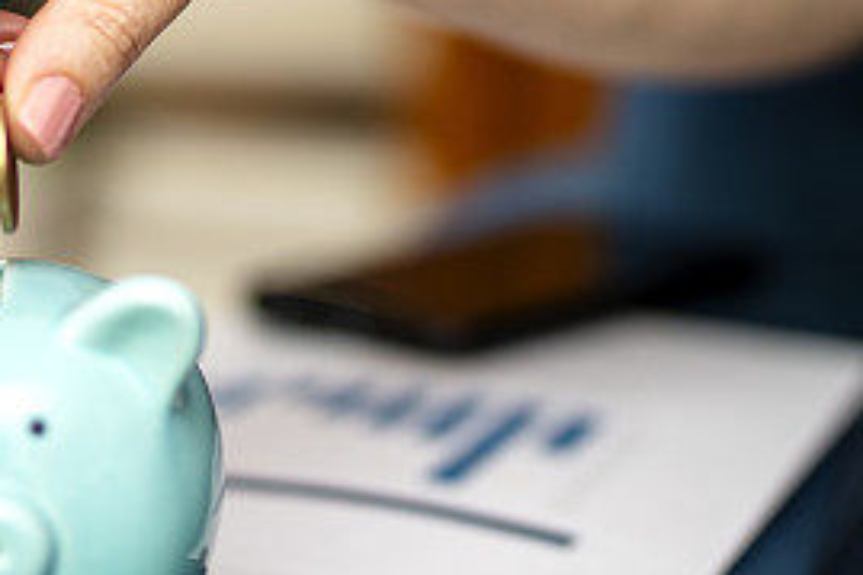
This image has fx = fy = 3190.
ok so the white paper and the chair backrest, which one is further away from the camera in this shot The chair backrest
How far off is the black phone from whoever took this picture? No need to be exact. 85 centimetres
